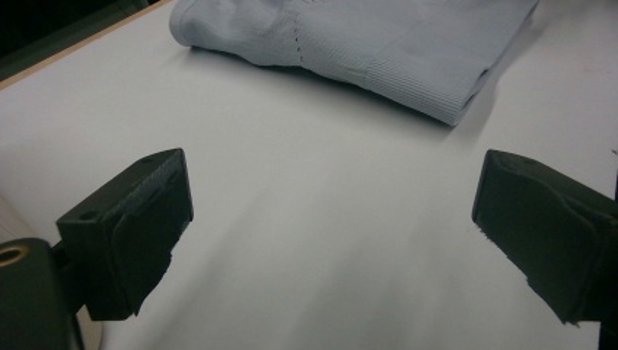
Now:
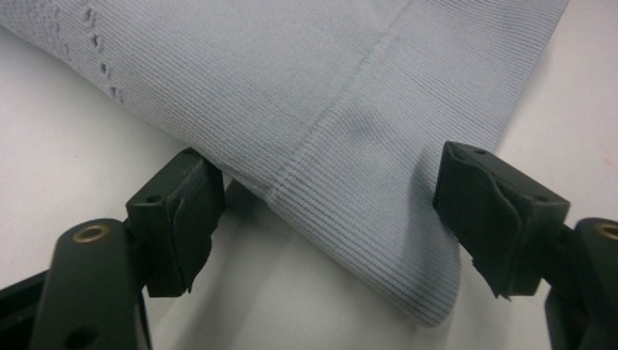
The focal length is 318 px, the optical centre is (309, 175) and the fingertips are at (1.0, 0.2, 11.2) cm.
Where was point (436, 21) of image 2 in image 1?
[456, 16]
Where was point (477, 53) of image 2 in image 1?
[481, 27]
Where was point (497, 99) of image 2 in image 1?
[493, 46]
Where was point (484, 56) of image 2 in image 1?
[485, 28]
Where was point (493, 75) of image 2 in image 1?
[490, 35]
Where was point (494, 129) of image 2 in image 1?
[490, 58]
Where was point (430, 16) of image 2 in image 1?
[453, 14]
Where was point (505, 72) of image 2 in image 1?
[498, 34]
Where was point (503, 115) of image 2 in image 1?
[496, 52]
